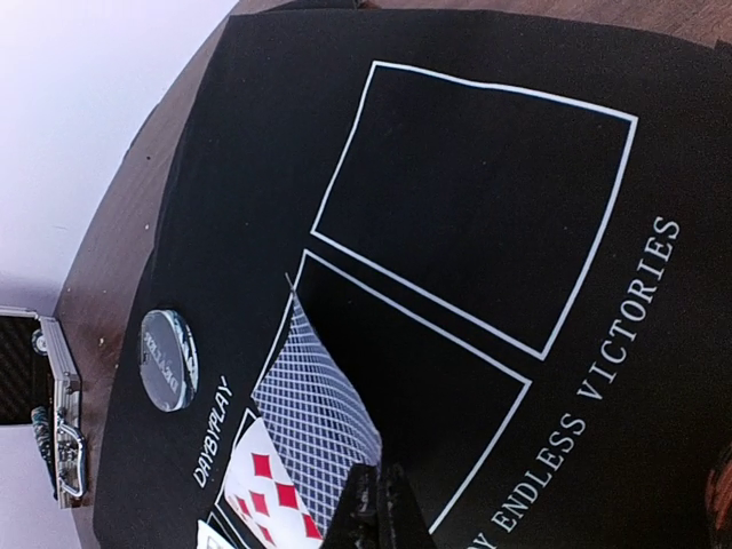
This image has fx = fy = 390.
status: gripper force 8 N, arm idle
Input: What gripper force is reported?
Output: The reported gripper force is 8 N.
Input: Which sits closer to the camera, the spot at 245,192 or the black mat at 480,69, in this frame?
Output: black mat at 480,69
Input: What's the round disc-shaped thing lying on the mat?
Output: A dealer button
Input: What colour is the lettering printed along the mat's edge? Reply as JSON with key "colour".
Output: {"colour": "white"}
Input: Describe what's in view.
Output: A wrist or gripper camera looks down at a dark printed game mat on a wooden table, with playing cards, a round dealer button and part of a metal-edged case nearby.
